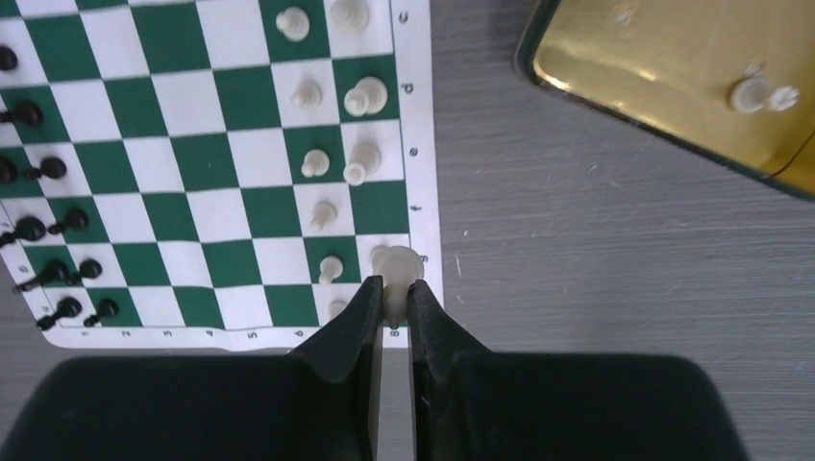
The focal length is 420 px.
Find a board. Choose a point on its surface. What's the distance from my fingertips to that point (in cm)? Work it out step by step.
Where the fingertips would meet: pixel (394, 286), depth: about 14.9 cm
Board: pixel (160, 81), depth: about 25.2 cm
Forward = object depth - fingertip depth = 25.2 - 14.9 = 10.3 cm
Right of the fingertips: about -14.5 cm
Down from the fingertips: about -11.3 cm
Straight-line distance = sqrt(forward^2 + right^2 + down^2) = sqrt(10.3^2 + (-14.5)^2 + (-11.3)^2) = 21.1 cm
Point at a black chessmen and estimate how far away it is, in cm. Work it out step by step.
Pixel: (69, 307)
Opposite edges: (36, 324), (79, 303)
Size in pixels = sqrt((79 - 36)^2 + (324 - 303)^2) = 48 px
Physical size: about 3.8 cm
Distance from the camera = focal length * physical size / size in pixels = 420 * 3.8 / 48 = 33.2 cm
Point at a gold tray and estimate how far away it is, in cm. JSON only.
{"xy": [649, 58], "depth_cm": 22.1}
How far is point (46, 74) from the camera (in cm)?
25.7
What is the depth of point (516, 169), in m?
0.254
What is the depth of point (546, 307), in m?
0.291
